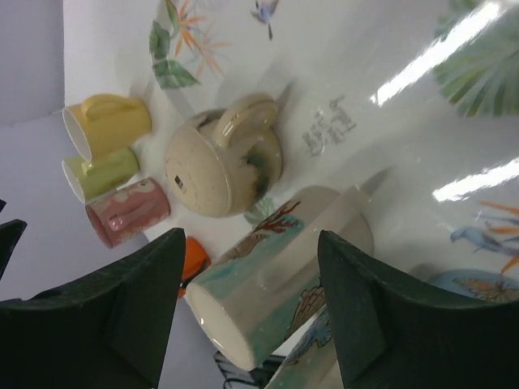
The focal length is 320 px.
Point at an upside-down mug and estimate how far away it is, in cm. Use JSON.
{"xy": [223, 158], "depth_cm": 26.0}
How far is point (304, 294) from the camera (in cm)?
22.6
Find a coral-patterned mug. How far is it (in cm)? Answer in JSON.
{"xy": [276, 267], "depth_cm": 21.5}
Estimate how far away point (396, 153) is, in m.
0.222
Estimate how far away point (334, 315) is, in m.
0.117
